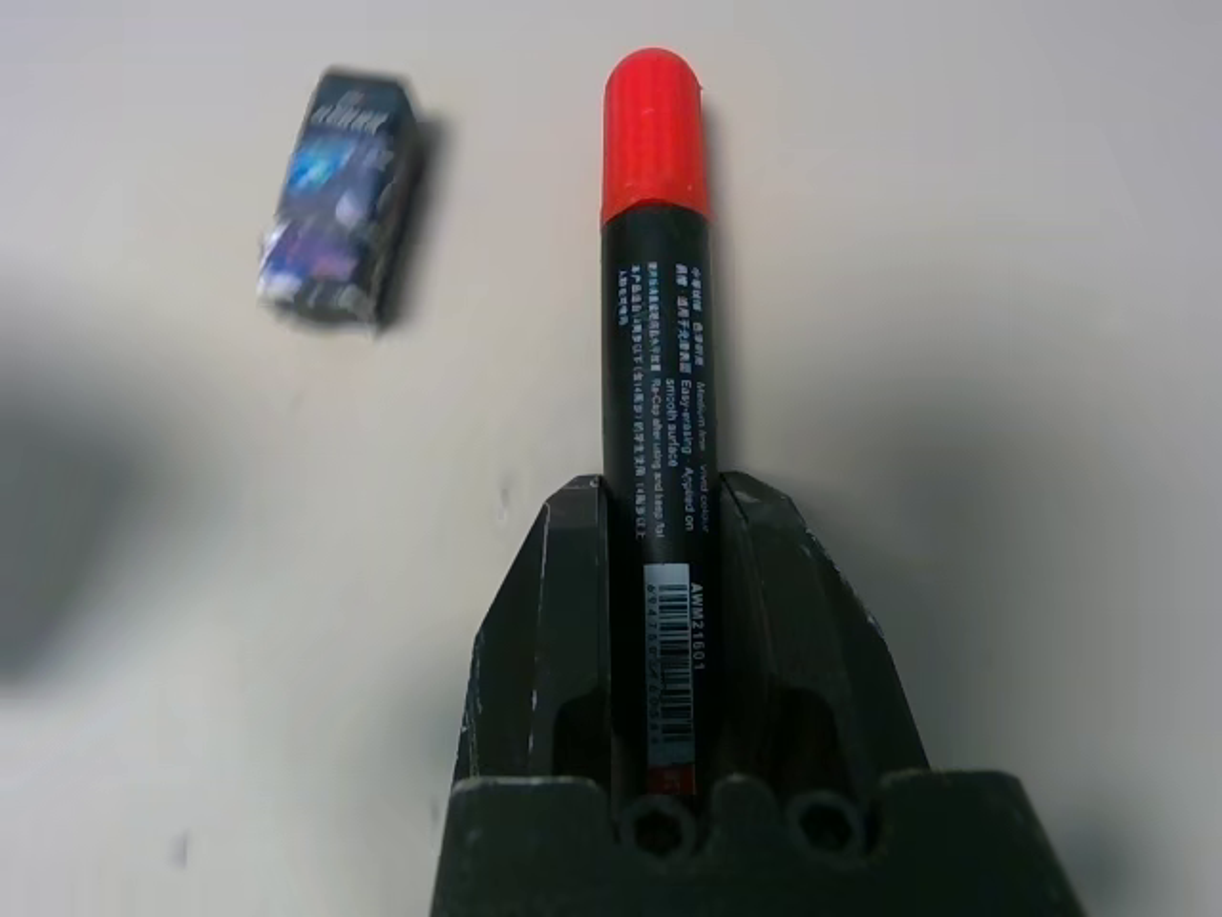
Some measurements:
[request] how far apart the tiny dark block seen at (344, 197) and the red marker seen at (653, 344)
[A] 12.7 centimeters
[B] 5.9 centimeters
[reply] B
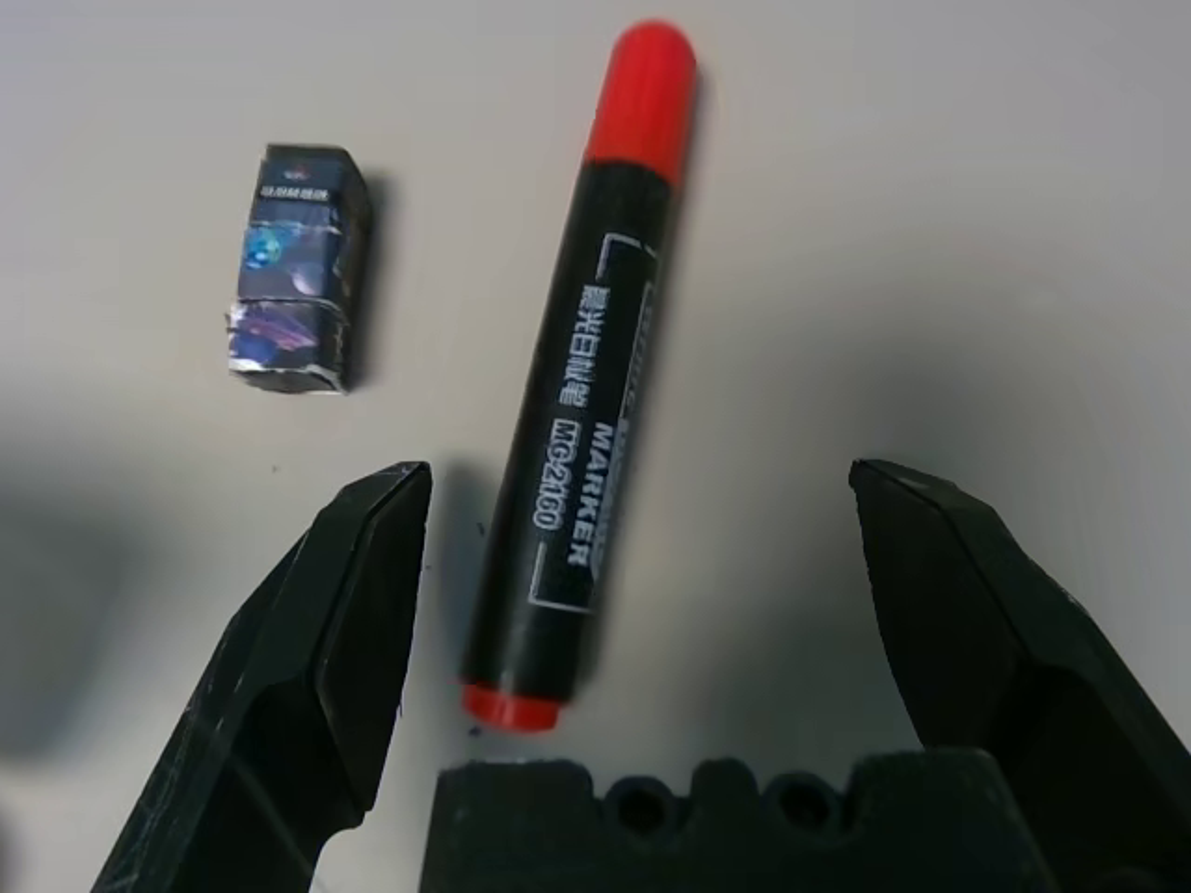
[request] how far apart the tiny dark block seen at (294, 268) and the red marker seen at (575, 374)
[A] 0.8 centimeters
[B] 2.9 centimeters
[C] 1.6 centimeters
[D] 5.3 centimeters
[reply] D
